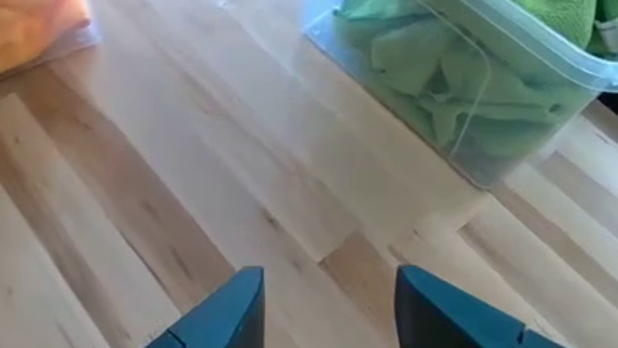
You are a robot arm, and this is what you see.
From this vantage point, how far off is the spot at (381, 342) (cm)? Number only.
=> 31.2
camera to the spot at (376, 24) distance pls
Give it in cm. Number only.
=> 35.9
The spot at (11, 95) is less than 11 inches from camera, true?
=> No
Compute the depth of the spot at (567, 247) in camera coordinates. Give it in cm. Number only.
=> 35.7
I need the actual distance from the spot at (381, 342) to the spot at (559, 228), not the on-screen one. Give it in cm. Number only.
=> 15.7
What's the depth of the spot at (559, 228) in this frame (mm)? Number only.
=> 365
